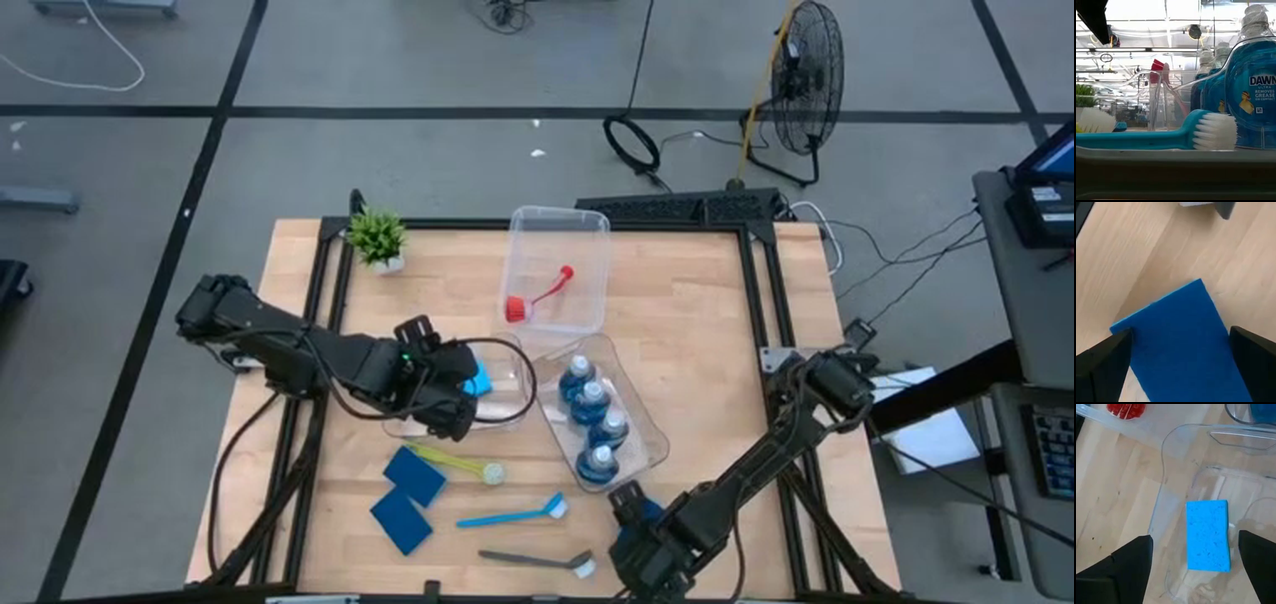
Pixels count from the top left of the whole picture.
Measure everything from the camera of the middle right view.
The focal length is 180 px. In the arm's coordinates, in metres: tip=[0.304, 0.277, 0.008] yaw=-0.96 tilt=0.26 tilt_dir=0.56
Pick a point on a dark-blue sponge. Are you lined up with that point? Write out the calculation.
Dark-blue sponge: pixel (1177, 335)
Spot straight below the gripper: (1179, 333)
Offset right in the image ≈ -0.002 m
Offset up in the image ≈ 0.000 m
Image right, in the arm's axes = (cos(yaw), sin(yaw)) = (cos(-0.96), sin(-0.96)) = (0.574, -0.819)
Image up, in the arm's axes = (-sin(yaw), cos(yaw)) = (0.819, 0.574)
Move = offset right × image right + offset up × image up = -0.002 × (0.574, -0.819) + 0.000 × (0.819, 0.574) = (-0.001, 0.002) m
Goal = tip + move = (0.304, 0.277) + (-0.001, 0.002) = (0.303, 0.279) m
Length of the move = √((-0.001)² + 0.002²) = 0.002 m
Lined up (within 0.02 m)? 0.002 < 0.02, so yes
